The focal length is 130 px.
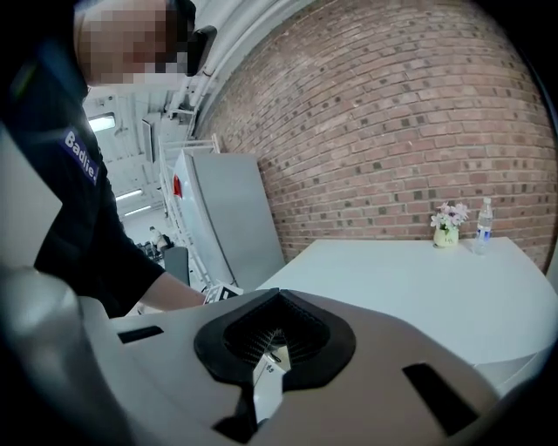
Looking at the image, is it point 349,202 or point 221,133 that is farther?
point 221,133

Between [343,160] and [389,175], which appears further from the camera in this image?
[343,160]

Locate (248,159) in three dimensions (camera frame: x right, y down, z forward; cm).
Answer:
(-24.6, -48.2, 93.8)

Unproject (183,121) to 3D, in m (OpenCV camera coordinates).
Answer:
(-1.367, -1.422, 1.325)

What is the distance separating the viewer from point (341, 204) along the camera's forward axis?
2.466 feet

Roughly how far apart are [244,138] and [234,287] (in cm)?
123.5

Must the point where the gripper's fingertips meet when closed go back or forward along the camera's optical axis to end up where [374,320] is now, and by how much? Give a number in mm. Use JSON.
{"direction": "back", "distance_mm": 55}

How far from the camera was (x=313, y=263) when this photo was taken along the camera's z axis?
65.7 cm

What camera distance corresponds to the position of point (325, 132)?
65.8 cm

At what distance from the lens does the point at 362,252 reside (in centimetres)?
61.7

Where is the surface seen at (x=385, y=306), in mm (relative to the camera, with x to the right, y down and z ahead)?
(315, 251, 297)

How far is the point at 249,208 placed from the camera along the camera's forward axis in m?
0.929

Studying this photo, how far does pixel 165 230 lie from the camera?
3.521 metres

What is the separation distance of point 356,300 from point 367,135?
744 millimetres

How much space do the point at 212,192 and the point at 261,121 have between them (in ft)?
2.298

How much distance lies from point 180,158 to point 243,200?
48.5 cm

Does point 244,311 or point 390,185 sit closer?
point 244,311

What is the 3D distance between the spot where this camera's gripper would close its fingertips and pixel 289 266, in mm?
614

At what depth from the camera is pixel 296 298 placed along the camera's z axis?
0.083 m

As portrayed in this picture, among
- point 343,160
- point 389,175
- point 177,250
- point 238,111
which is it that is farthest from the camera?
point 238,111

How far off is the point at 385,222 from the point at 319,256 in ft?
1.364

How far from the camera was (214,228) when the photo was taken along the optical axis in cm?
72.2

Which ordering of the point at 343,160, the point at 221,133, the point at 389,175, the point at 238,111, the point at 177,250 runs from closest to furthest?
1. the point at 389,175
2. the point at 343,160
3. the point at 177,250
4. the point at 238,111
5. the point at 221,133

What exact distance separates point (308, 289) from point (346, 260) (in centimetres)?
24.8

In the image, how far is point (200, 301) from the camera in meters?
0.271

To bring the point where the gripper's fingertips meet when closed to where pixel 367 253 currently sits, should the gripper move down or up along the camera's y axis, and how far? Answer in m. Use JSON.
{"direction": "down", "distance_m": 0.102}

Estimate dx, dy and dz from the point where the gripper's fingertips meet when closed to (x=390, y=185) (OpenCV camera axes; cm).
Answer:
(55.9, -24.1, 44.1)
